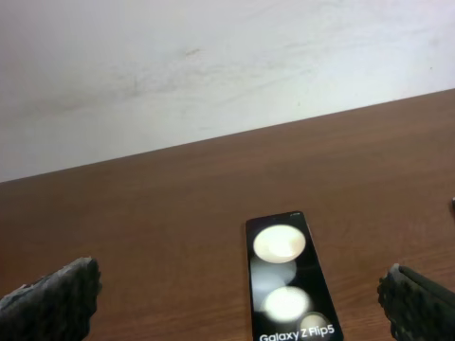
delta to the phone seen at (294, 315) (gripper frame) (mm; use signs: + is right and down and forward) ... 41, 152, 108
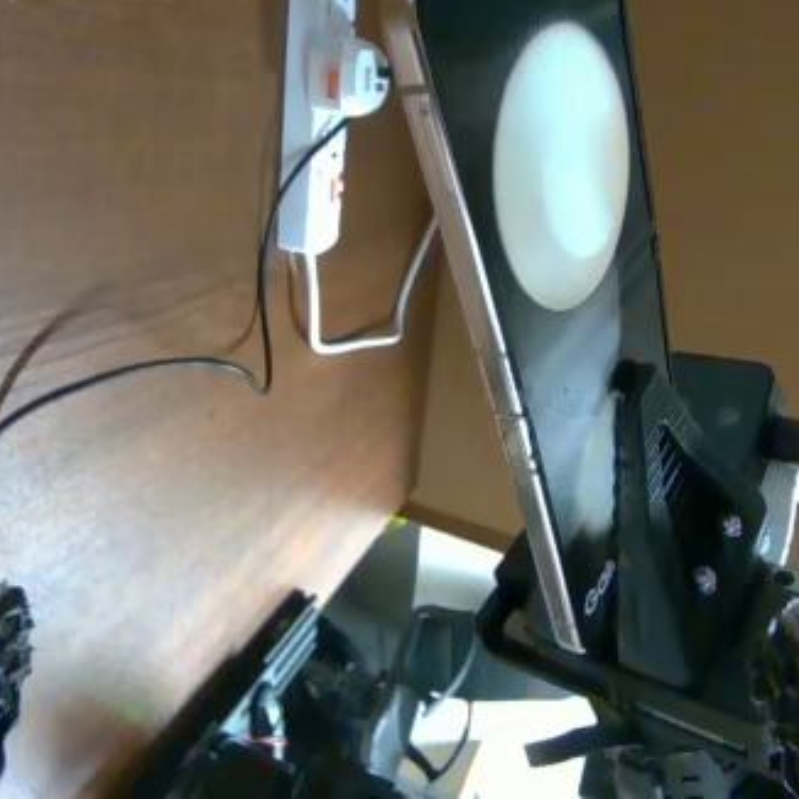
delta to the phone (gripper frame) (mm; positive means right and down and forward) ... 17, -65, 76
